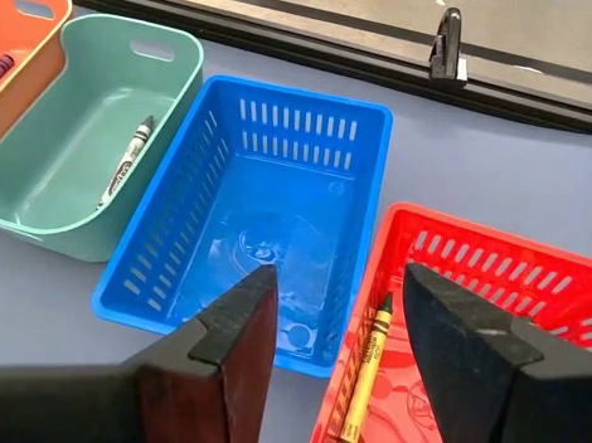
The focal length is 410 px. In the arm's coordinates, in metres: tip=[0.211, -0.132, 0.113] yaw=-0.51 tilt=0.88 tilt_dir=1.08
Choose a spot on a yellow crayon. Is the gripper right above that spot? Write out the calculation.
Yellow crayon: pixel (359, 404)
Going straight down, the gripper lands at: (337, 343)
Offset right in the image ~ 0.012 m
Offset up in the image ~ -0.019 m
Image right, in the arm's axes = (cos(yaw), sin(yaw)) = (cos(-0.51), sin(-0.51)) = (0.873, -0.488)
Image up, in the arm's axes = (-sin(yaw), cos(yaw)) = (0.488, 0.873)
Move = offset right * image right + offset up * image up = 0.012 * (0.873, -0.488) + (-0.019) * (0.488, 0.873) = (0.001, -0.022) m
Target = tip + move = (0.211, -0.132) + (0.001, -0.022) = (0.212, -0.154) m
Length of the move = sqrt(0.001**2 + (-0.022)**2) = 0.022 m
Lined up (within 0.02 m)? 0.022 >= 0.02, so no
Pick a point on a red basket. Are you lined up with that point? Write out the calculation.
Red basket: pixel (557, 287)
Going straight down, the gripper lands at: (337, 343)
Offset right in the image ~ 0.111 m
Offset up in the image ~ 0.031 m
Image right, in the arm's axes = (cos(yaw), sin(yaw)) = (cos(-0.51), sin(-0.51)) = (0.873, -0.488)
Image up, in the arm's axes = (-sin(yaw), cos(yaw)) = (0.488, 0.873)
Move = offset right * image right + offset up * image up = 0.111 * (0.873, -0.488) + 0.031 * (0.488, 0.873) = (0.112, -0.027) m
Target = tip + move = (0.211, -0.132) + (0.112, -0.027) = (0.323, -0.159) m
Length of the move = sqrt(0.112**2 + (-0.027)**2) = 0.115 m
Lined up (within 0.02 m)? 0.115 >= 0.02, so no
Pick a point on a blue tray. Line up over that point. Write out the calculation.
Blue tray: pixel (261, 196)
Going straight down, the gripper lands at: (337, 343)
Offset right in the image ~ -0.043 m
Offset up in the image ~ 0.106 m
Image right, in the arm's axes = (cos(yaw), sin(yaw)) = (cos(-0.51), sin(-0.51)) = (0.873, -0.488)
Image up, in the arm's axes = (-sin(yaw), cos(yaw)) = (0.488, 0.873)
Move = offset right * image right + offset up * image up = -0.043 * (0.873, -0.488) + 0.106 * (0.488, 0.873) = (0.014, 0.114) m
Target = tip + move = (0.211, -0.132) + (0.014, 0.114) = (0.225, -0.018) m
Length of the move = sqrt(0.014**2 + 0.114**2) = 0.115 m
Already lined up (within 0.02 m)? 0.115 >= 0.02, so no
